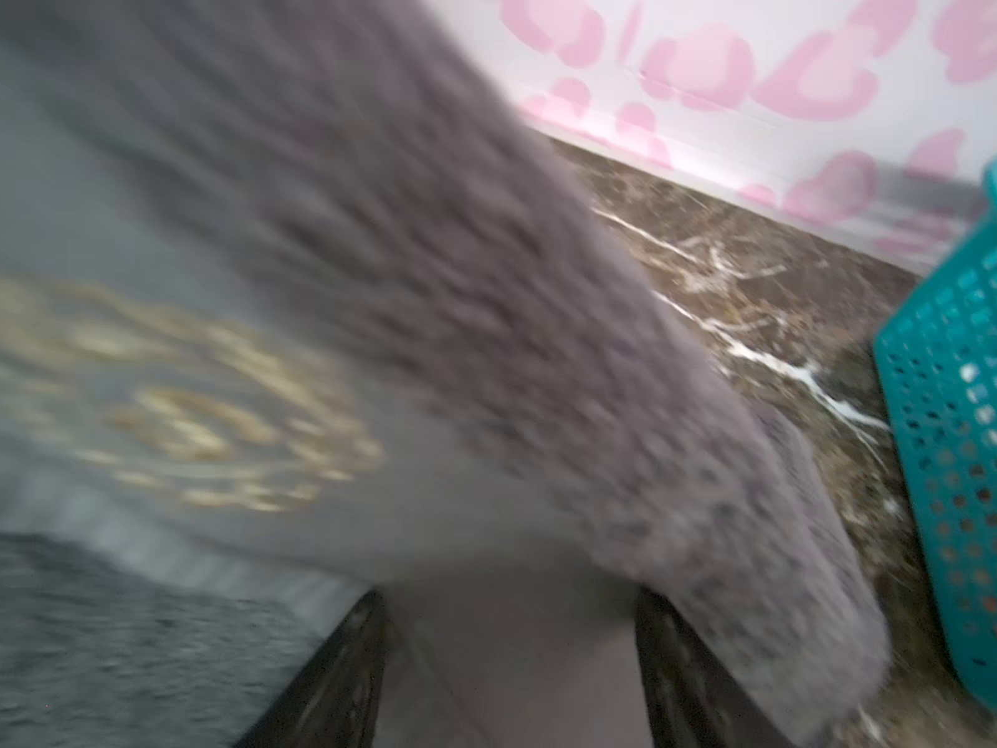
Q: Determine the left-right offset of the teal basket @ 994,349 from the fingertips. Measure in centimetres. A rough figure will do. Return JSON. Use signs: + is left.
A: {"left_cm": -23}
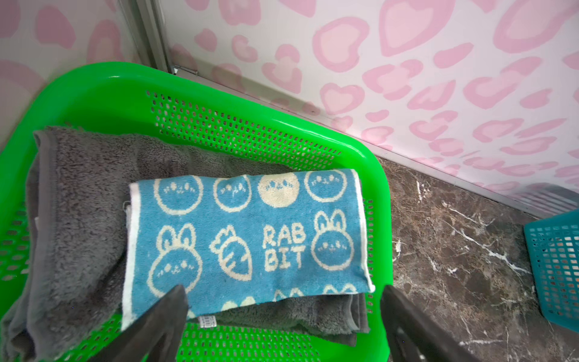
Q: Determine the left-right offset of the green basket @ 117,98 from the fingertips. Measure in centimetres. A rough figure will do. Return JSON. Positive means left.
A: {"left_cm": 17}
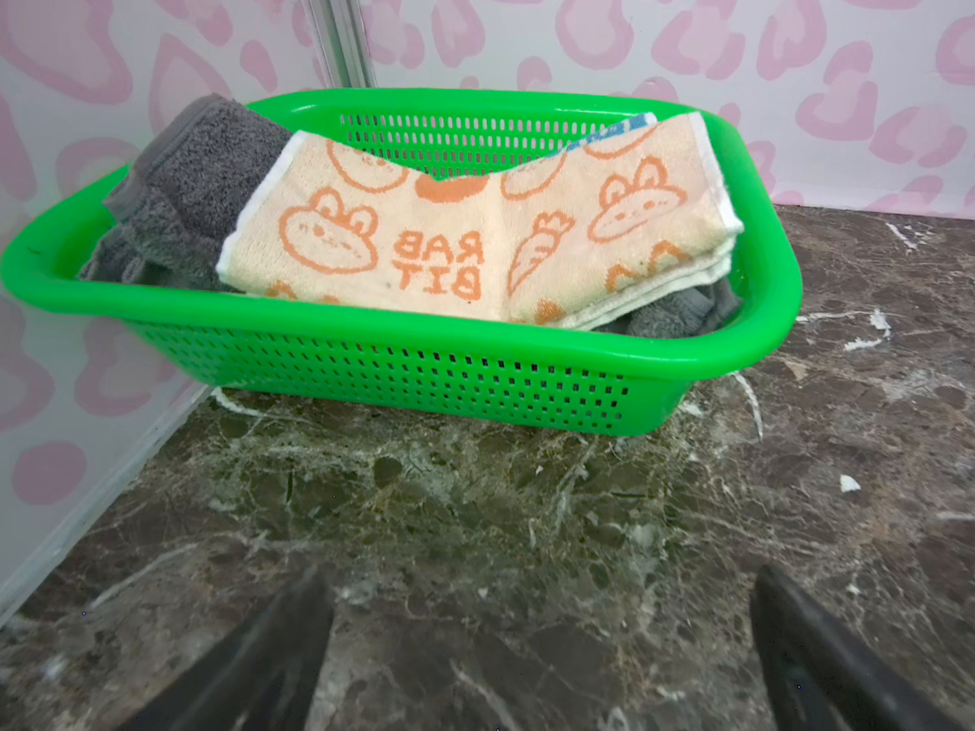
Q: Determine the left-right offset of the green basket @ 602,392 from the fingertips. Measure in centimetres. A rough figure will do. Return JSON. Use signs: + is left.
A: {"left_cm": -3}
